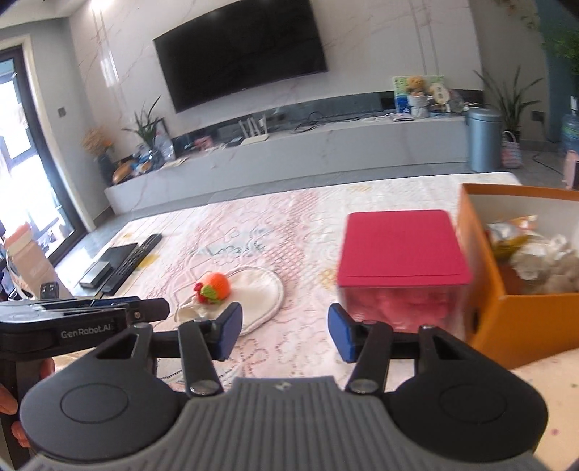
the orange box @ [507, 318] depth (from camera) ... 16.6 centimetres
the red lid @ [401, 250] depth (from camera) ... 22.9 centimetres
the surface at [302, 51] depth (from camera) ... 143.7 centimetres
